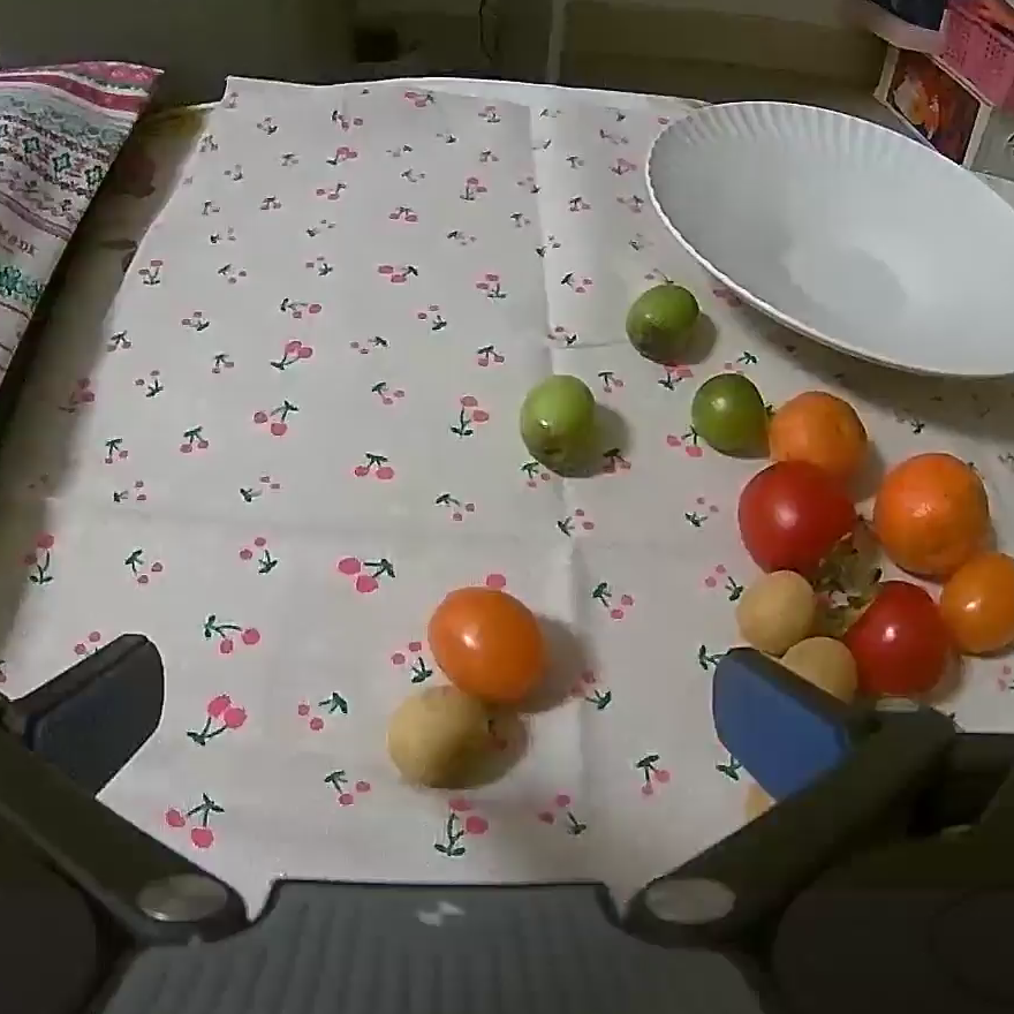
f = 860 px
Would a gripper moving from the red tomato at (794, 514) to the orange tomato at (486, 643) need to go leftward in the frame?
yes
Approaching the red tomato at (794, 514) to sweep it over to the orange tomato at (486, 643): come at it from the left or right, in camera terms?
right
